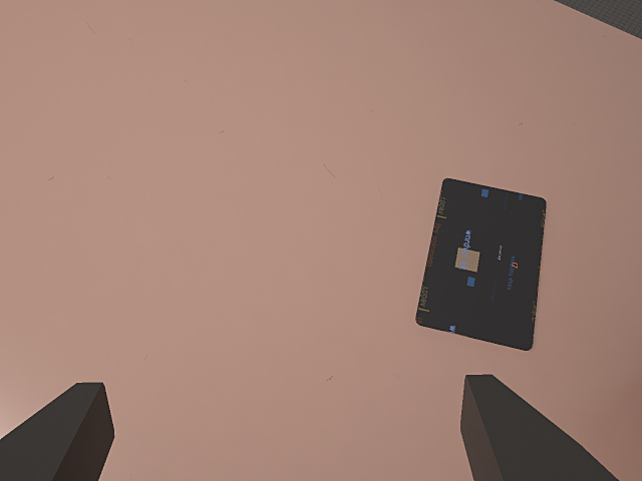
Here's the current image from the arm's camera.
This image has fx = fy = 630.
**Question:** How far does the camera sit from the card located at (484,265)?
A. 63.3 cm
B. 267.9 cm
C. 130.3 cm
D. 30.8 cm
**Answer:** D. 30.8 cm

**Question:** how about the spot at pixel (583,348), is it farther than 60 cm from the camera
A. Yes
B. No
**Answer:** B. No

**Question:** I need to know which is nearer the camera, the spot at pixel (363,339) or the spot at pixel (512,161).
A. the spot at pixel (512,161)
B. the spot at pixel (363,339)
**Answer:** B. the spot at pixel (363,339)

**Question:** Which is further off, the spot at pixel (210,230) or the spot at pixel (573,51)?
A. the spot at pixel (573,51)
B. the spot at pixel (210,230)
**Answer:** A. the spot at pixel (573,51)

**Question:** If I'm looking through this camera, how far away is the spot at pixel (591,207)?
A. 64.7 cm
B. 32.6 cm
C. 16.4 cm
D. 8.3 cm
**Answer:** B. 32.6 cm

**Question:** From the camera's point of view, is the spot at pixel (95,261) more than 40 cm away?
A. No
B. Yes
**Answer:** A. No

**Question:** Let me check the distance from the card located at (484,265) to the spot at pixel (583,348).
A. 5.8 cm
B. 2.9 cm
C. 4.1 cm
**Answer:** A. 5.8 cm

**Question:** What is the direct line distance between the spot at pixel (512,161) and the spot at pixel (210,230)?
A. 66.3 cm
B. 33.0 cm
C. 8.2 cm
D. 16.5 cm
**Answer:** D. 16.5 cm

